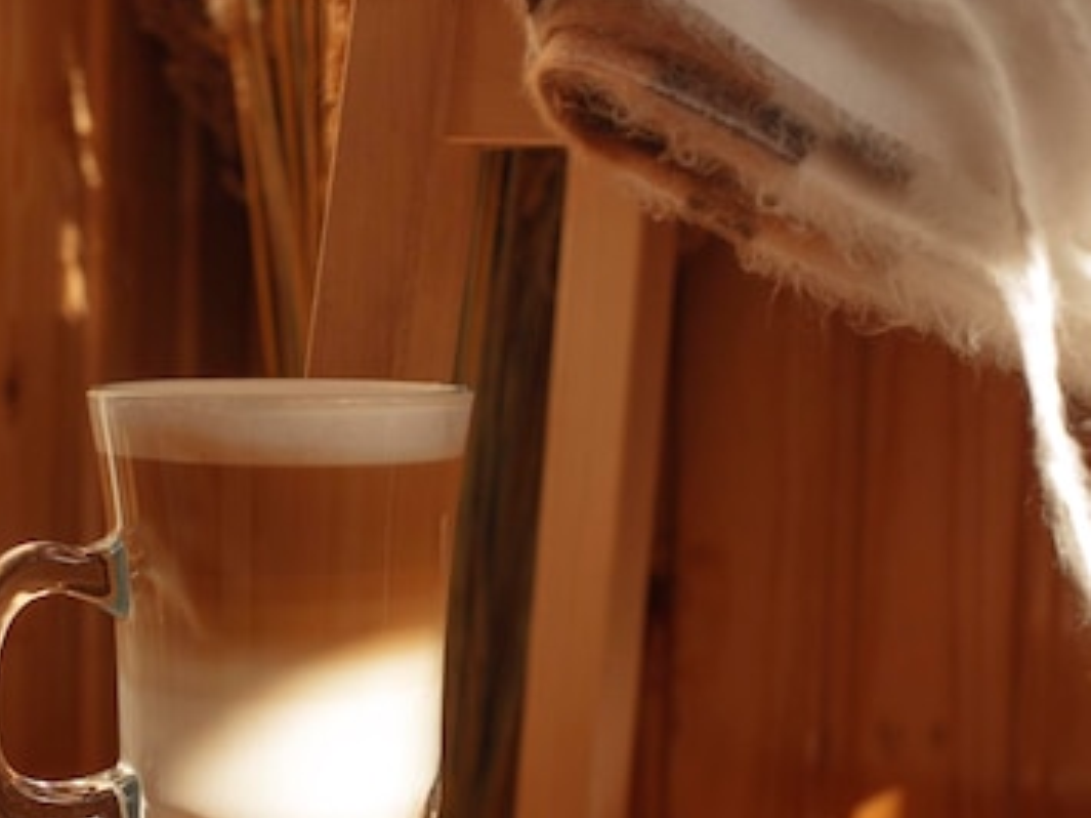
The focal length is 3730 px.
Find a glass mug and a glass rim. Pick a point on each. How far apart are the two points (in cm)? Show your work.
Glass mug: pixel (253, 724), depth: about 72.0 cm
Glass rim: pixel (281, 392), depth: about 71.8 cm
Gap across the image: about 6.4 cm
Depth gap = 72.0 - 71.8 = 0.2 cm
Straight-line distance = sqrt(gap across the image^2 + depth gap^2) = sqrt(6.4^2 + 0.2^2) = 6.4 cm
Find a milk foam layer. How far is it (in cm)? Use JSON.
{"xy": [281, 419], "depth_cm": 70.7}
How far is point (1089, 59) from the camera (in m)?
0.666
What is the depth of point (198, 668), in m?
0.723
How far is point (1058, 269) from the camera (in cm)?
67.4
